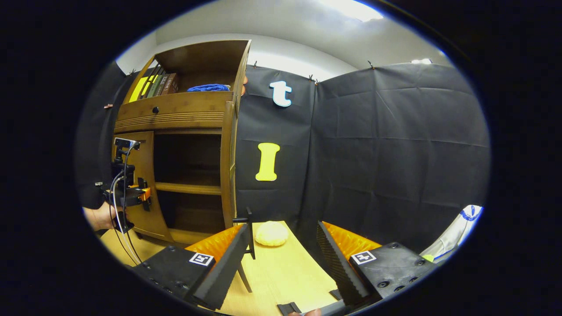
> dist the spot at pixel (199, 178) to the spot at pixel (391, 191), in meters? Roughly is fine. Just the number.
0.60
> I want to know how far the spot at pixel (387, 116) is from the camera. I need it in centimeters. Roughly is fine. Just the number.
36
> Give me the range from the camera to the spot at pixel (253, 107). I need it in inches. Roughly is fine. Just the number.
22
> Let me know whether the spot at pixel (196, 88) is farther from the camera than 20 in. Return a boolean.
false
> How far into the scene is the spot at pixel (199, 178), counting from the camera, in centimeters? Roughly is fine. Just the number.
36
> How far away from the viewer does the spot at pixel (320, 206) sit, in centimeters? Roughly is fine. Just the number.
60
